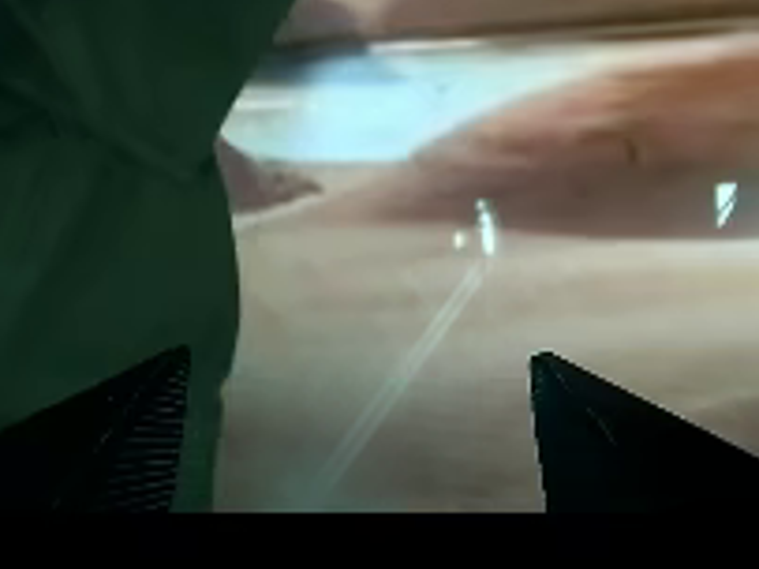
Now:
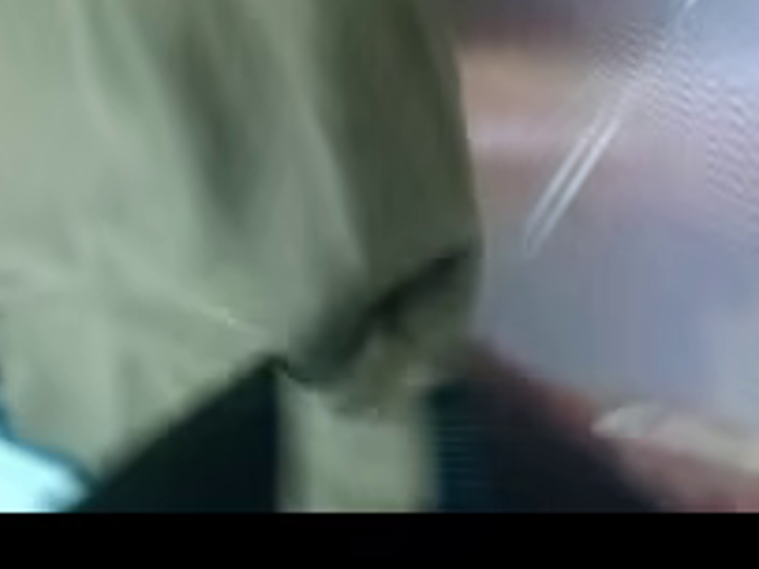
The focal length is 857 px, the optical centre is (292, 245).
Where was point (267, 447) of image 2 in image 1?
on the gripper
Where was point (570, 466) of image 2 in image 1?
on the gripper
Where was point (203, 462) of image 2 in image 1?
on the gripper
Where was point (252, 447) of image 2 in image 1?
on the gripper
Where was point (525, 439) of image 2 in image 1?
on the gripper
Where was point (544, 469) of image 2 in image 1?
on the gripper
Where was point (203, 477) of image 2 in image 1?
on the gripper
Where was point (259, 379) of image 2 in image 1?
on the gripper
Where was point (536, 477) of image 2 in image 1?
on the gripper
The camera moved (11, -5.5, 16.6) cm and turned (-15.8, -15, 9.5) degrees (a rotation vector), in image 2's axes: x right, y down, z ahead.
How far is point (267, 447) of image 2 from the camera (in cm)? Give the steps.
In image 1: it moves with the camera, so can't triangulate
Estimated depth ≈ 13.6 cm
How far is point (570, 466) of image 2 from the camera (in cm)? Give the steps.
In image 1: it moves with the camera, so can't triangulate
Estimated depth ≈ 11.2 cm
